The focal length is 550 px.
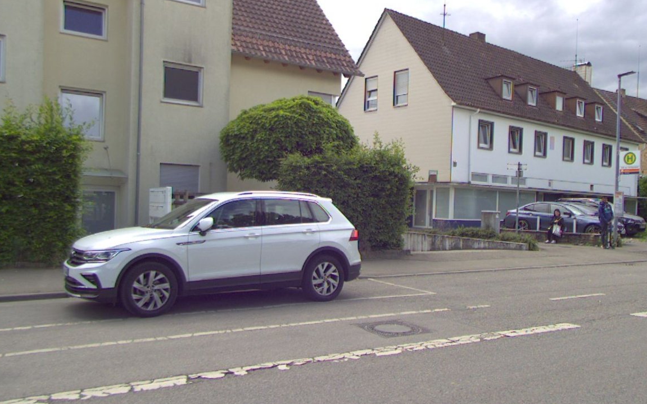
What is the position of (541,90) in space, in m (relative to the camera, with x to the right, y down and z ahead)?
(13.71, -6.75, 34.62)

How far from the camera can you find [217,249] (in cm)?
767

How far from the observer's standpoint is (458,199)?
2709cm

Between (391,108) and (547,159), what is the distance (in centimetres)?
1025

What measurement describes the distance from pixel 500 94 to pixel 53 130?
25.5 m

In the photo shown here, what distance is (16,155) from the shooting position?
10271 mm

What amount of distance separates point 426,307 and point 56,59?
12.5 metres

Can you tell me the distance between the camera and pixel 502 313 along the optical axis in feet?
25.3

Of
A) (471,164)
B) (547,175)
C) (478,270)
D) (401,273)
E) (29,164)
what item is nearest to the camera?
(29,164)

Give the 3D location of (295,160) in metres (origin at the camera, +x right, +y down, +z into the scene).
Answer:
(-0.67, -0.95, 13.35)

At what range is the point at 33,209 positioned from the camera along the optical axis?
34.3 feet

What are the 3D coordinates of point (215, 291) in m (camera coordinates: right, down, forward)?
(-1.73, 1.38, 8.84)

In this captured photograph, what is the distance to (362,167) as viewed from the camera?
47.4ft

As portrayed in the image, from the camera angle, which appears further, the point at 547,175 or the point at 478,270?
the point at 547,175

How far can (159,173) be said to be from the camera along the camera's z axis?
51.8 feet

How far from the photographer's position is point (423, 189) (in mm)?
28925

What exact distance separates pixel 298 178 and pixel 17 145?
19.4 ft

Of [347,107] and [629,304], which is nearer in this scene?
[629,304]

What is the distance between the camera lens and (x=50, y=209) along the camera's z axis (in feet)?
34.7

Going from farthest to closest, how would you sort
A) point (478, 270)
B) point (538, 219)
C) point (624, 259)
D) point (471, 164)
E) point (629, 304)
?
1. point (471, 164)
2. point (538, 219)
3. point (624, 259)
4. point (478, 270)
5. point (629, 304)

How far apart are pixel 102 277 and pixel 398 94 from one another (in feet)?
85.7

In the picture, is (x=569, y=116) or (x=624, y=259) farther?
(x=569, y=116)

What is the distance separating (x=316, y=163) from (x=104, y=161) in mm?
6489
